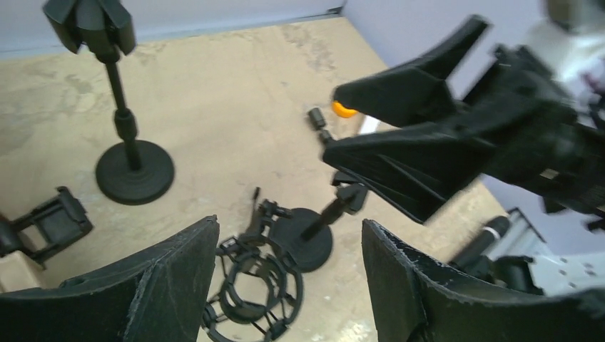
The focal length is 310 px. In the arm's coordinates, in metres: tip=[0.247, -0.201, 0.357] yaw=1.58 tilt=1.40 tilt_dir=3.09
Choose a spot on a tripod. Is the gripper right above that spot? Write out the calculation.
Tripod: at (91, 23)
Spot straight below the gripper: (223, 313)
Offset right in the image ~ -0.139 m
Offset up in the image ~ 0.144 m
Image right, in the arm's axes = (cos(yaw), sin(yaw)) = (cos(1.58), sin(1.58)) = (-0.009, 1.000)
Image up, in the arm's axes = (-sin(yaw), cos(yaw)) = (-1.000, -0.009)
Move = offset right * image right + offset up * image up = -0.139 * (-0.009, 1.000) + 0.144 * (-1.000, -0.009) = (-0.143, -0.140) m
Target = tip + move = (0.247, -0.201) + (-0.143, -0.140) = (0.104, -0.341) m
Length of the move = sqrt((-0.143)**2 + (-0.140)**2) = 0.200 m
Lined up (within 0.02 m)? 0.200 >= 0.02, so no
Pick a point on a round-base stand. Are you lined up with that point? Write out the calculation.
Round-base stand: at (133, 187)
Spot straight below the gripper: (223, 313)
Offset right in the image ~ -0.155 m
Offset up in the image ~ 0.164 m
Image right, in the arm's axes = (cos(yaw), sin(yaw)) = (cos(1.58), sin(1.58)) = (-0.009, 1.000)
Image up, in the arm's axes = (-sin(yaw), cos(yaw)) = (-1.000, -0.009)
Move = offset right * image right + offset up * image up = -0.155 * (-0.009, 1.000) + 0.164 * (-1.000, -0.009) = (-0.163, -0.156) m
Target = tip + move = (0.247, -0.201) + (-0.163, -0.156) = (0.084, -0.357) m
Length of the move = sqrt((-0.163)**2 + (-0.156)**2) = 0.226 m
Lined up (within 0.02 m)? 0.226 >= 0.02, so no
